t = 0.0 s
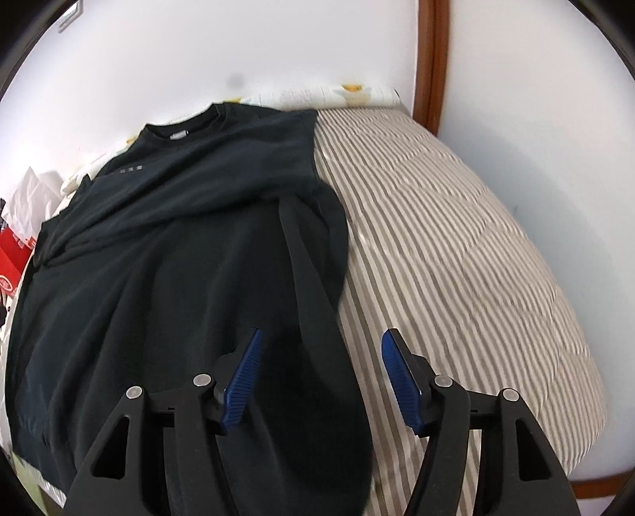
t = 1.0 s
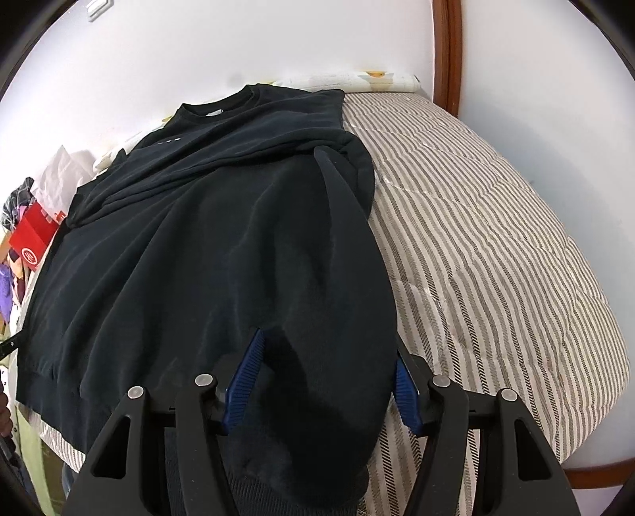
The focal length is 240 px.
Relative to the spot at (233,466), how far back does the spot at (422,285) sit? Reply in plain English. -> Seen from the camera, the spot at (422,285) lies further off than the spot at (233,466) by about 6.3 centimetres.
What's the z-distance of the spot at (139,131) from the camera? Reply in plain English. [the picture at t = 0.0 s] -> From the lens, the spot at (139,131) is about 38.5 centimetres away.
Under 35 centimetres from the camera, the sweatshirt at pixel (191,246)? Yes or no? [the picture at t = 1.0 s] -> Yes.
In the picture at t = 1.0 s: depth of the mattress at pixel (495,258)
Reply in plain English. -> From the look of it, the mattress at pixel (495,258) is 15.3 centimetres from the camera.
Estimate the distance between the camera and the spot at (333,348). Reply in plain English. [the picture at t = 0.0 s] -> The spot at (333,348) lies at roughly 12.8 centimetres from the camera.
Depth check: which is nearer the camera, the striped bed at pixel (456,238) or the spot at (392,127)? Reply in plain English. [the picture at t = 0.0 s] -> Weighing the striped bed at pixel (456,238) against the spot at (392,127) for camera distance, the nearer is the striped bed at pixel (456,238).
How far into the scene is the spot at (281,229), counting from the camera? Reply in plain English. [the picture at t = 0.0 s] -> Measured from the camera, the spot at (281,229) is 19.0 centimetres away.
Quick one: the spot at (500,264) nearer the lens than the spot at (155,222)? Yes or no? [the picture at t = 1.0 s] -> Yes.
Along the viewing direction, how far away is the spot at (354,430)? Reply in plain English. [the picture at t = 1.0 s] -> Relative to the camera, the spot at (354,430) sits at a depth of 9.3 centimetres.
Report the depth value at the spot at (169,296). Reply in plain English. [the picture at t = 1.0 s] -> The estimated depth of the spot at (169,296) from the camera is 15.1 centimetres.
